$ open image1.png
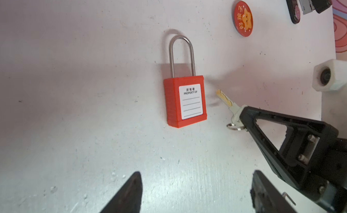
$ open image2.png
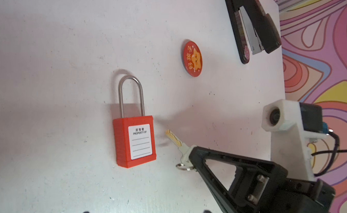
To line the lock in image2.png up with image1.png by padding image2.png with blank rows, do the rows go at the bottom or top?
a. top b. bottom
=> b
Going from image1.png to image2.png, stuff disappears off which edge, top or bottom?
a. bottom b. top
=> a
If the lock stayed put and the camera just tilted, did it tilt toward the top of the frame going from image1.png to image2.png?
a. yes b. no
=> a
